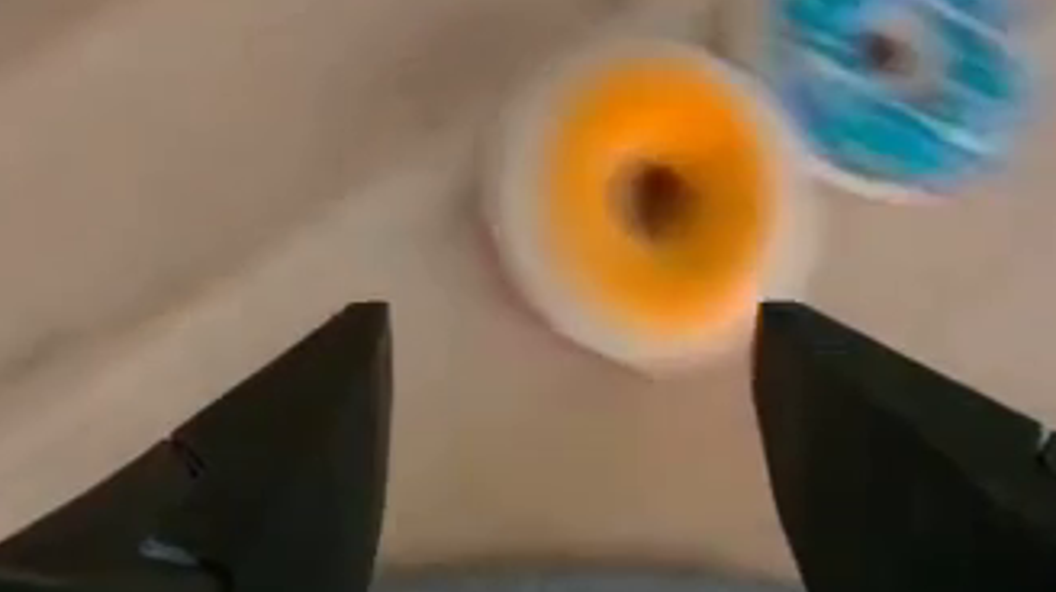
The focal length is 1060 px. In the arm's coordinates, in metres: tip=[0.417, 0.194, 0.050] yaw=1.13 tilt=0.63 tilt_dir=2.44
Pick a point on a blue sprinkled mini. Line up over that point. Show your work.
Blue sprinkled mini: at (896, 49)
Where the gripper would land: (499, 392)
Offset right in the image ≈ 0.063 m
Offset up in the image ≈ 0.054 m
Image right, in the arm's axes = (cos(yaw), sin(yaw)) = (cos(1.13), sin(1.13)) = (0.427, 0.904)
Image up, in the arm's axes = (-sin(yaw), cos(yaw)) = (-0.904, 0.427)
Move = offset right * image right + offset up * image up = 0.063 * (0.427, 0.904) + 0.054 * (-0.904, 0.427) = (-0.022, 0.080) m
Goal = tip + move = (0.417, 0.194) + (-0.022, 0.080) = (0.395, 0.274) m
Length of the move = sqrt((-0.022)^2 + 0.080^2) = 0.083 m
Lined up already (within 0.02 m)? 0.083 >= 0.02, so no
